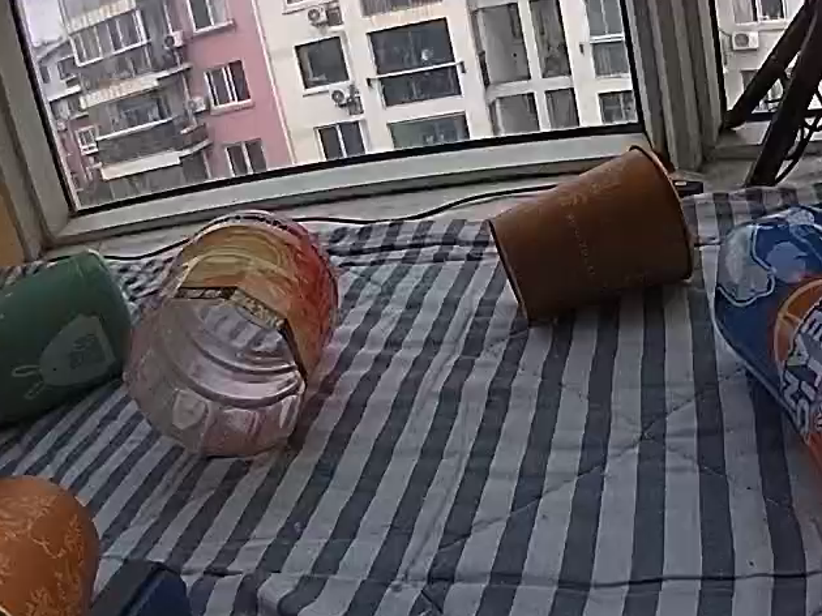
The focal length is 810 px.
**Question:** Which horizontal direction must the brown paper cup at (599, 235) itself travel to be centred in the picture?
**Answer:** Left.

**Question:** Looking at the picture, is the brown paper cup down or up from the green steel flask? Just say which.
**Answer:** Up.

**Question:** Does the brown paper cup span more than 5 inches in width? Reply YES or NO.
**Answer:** NO.

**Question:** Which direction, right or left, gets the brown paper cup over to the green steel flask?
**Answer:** Left.

